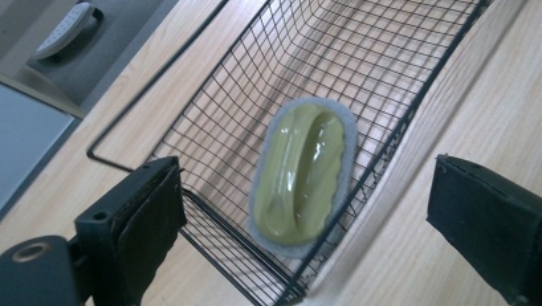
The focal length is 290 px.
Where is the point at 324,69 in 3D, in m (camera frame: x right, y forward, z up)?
(0.053, 0.285, 0.083)

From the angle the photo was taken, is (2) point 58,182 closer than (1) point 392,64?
No

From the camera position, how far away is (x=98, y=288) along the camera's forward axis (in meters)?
0.063

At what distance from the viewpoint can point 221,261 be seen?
9.92 inches

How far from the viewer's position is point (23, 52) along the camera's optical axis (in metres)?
1.182

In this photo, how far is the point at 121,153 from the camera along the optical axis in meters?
0.346

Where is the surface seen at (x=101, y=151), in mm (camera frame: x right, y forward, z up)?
(-211, 359, 2)

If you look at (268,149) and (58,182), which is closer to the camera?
(268,149)

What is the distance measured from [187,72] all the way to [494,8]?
317mm

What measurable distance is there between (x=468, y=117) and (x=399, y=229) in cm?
10.6

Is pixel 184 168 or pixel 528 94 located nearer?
pixel 528 94

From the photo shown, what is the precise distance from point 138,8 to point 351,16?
1560mm

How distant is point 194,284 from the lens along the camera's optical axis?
257 mm

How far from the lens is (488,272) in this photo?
0.235ft

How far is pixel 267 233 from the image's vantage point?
0.680ft

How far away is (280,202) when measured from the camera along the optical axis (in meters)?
0.198

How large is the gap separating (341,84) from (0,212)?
5.149 feet
